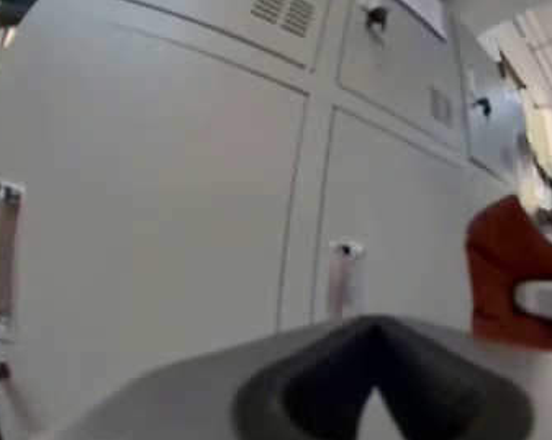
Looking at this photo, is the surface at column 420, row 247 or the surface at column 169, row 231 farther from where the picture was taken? surface at column 420, row 247
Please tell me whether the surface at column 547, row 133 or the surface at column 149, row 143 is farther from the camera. surface at column 547, row 133
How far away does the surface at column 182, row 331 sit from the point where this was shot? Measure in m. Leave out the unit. 0.189
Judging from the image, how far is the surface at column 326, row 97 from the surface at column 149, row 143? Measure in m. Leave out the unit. 0.174
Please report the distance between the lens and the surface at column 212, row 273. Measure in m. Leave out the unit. 0.200
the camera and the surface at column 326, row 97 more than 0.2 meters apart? Yes
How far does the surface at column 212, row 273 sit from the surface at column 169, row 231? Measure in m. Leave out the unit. 0.044
